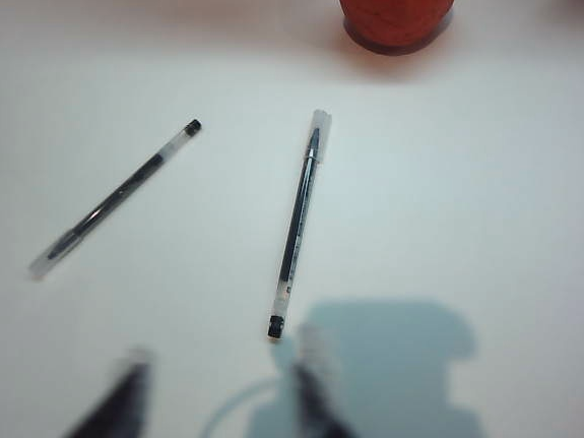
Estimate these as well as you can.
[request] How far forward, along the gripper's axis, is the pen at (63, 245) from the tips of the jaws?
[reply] Looks like 0.185 metres.
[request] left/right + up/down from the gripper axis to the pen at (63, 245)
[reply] The gripper should go 0.132 metres left and 0.113 metres down.
